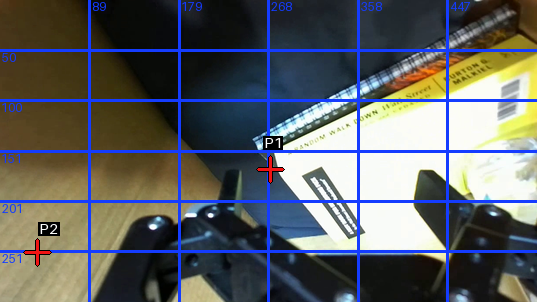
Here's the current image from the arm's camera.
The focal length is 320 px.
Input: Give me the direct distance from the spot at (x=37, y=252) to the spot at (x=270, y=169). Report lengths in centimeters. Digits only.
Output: 20.5
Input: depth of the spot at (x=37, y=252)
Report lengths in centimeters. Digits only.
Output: 19.8
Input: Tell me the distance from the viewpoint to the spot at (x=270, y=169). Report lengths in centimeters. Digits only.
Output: 33.7
